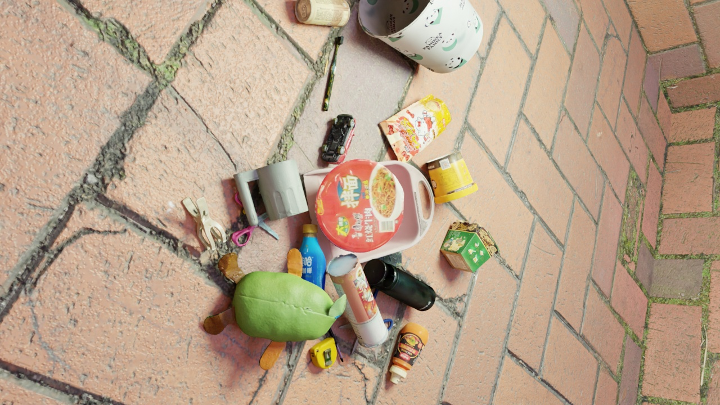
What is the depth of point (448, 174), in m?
1.31
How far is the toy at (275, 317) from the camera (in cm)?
95.0
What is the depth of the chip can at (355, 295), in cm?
108.8
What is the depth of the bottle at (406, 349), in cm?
124.3
